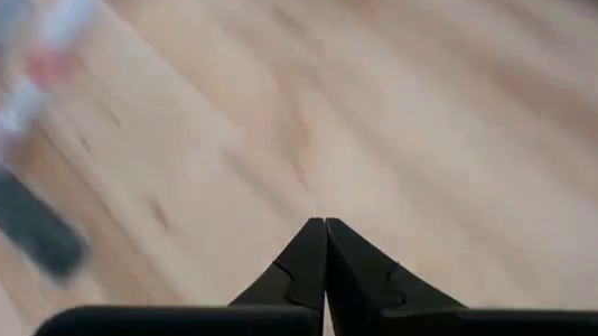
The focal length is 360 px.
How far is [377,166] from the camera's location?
0.227m

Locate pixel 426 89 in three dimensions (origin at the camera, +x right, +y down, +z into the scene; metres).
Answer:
(0.083, -0.052, 0.240)

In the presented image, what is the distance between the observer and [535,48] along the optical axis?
24.1 cm

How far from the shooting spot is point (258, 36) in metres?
0.268

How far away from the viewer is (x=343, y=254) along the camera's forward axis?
8.0 cm

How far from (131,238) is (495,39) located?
0.272 metres

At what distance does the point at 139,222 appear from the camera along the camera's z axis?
231 millimetres

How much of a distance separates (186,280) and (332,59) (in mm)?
173

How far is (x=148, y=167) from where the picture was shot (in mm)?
243

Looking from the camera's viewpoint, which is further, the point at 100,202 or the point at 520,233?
the point at 100,202

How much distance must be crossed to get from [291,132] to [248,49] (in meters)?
0.075

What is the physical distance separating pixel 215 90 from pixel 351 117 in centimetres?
9.7

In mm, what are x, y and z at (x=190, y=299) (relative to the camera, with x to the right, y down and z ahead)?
(-64, 78, 212)

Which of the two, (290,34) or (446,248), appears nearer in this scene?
(446,248)

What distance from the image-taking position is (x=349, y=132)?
236mm

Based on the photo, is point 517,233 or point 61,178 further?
point 61,178

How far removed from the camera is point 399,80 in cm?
24.4
